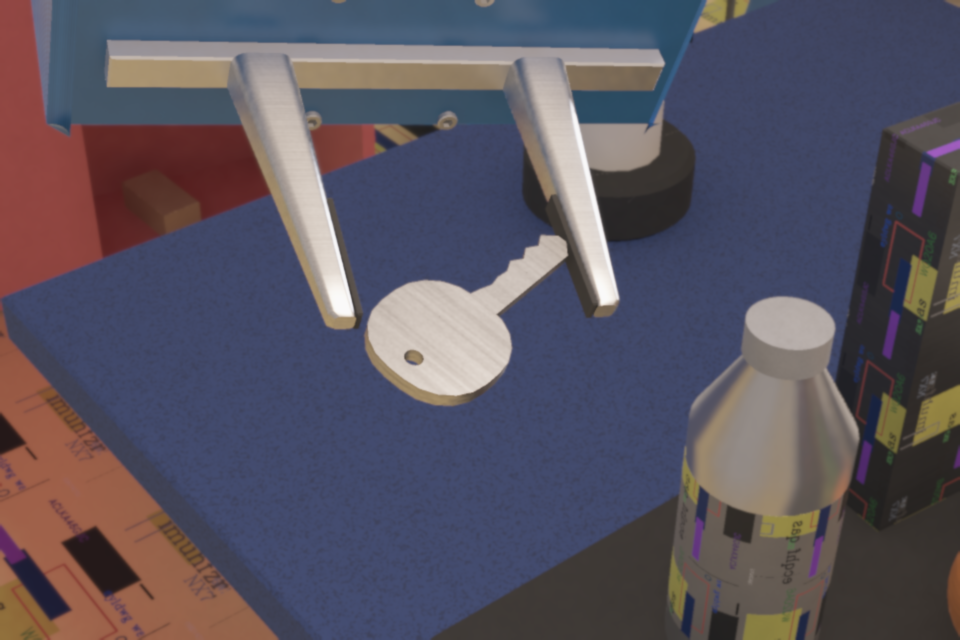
Query: Do you think the bottle at [763, 485] or the key at [454, 330] is closer to the camera?
Result: the key
Query: Do you think the point at [57, 417] or the point at [344, 259] is closer to the camera?
Result: the point at [344, 259]
Query: Do you think the point at [422, 3] or the point at [699, 513] is closer to the camera?
Result: the point at [422, 3]
Query: Looking at this photo, what's the depth of the point at [668, 506]?
Result: about 682 mm
Query: What's the range from the camera to the point at [385, 473]?
Result: about 698 mm
Query: Quick check: how far is the point at [385, 473] from the bottle at [763, 485]?
Result: about 211 mm
Query: How much distance separates the camera from the point at [858, 387]?
Result: about 651 mm
